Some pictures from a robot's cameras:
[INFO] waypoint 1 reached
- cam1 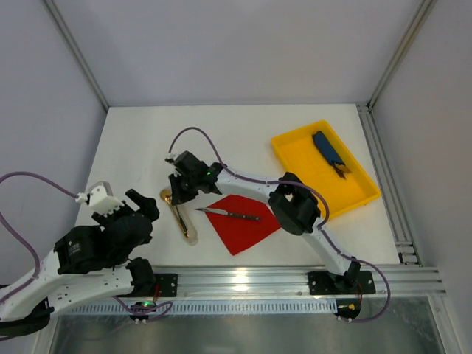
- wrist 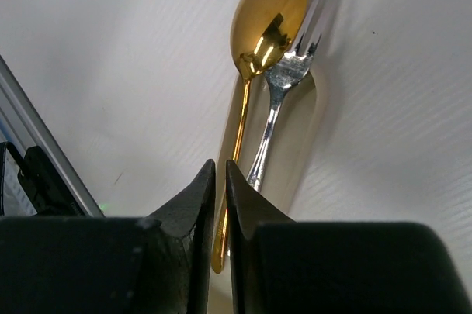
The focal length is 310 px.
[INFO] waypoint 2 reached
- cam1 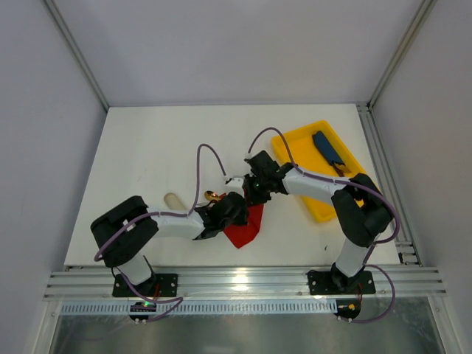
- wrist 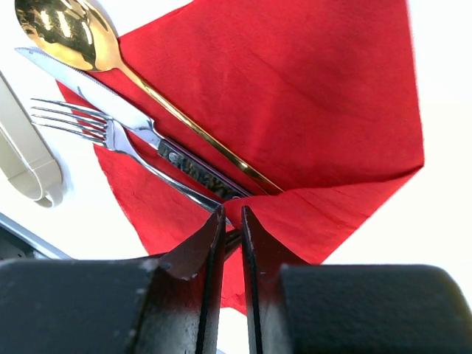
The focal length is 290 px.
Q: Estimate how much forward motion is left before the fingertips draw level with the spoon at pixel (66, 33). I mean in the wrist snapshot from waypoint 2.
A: 69 millimeters.
